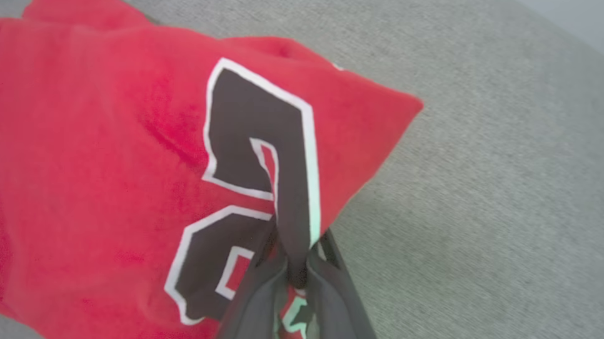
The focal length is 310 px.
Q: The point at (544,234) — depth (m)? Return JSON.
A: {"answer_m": 0.181}
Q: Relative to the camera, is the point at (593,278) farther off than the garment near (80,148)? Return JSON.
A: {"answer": true}
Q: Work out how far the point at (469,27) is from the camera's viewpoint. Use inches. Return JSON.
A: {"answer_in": 8.5}
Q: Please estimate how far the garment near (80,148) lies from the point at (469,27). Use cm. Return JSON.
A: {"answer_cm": 25.6}
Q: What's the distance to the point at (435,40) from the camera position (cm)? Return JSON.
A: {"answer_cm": 20.7}
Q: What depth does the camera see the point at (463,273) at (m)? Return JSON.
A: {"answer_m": 0.170}
